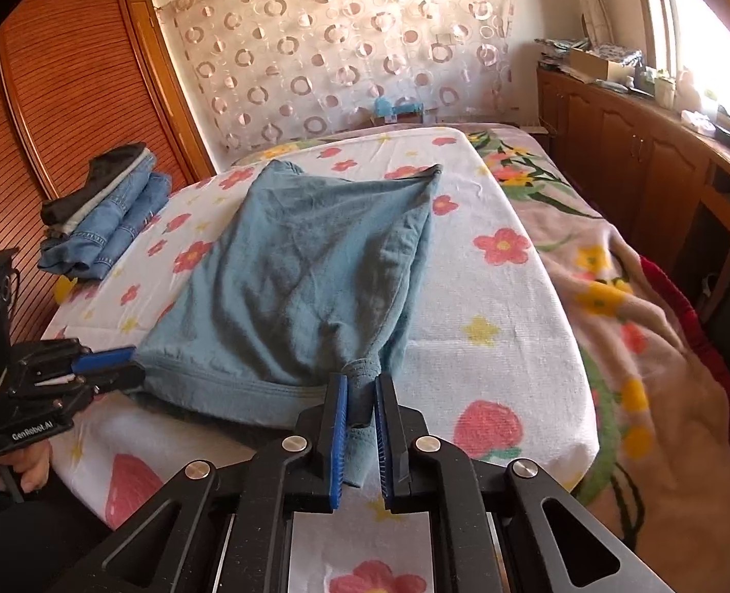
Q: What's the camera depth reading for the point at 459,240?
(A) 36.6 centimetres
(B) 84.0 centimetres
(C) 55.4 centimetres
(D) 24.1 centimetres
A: (D)
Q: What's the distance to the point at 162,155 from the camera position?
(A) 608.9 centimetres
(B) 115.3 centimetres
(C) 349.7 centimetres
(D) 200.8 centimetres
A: (B)
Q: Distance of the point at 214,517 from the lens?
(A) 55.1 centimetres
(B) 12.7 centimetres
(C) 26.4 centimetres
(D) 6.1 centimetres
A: (D)
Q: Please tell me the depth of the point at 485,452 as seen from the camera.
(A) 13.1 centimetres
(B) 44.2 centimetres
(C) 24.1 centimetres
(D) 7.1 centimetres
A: (A)
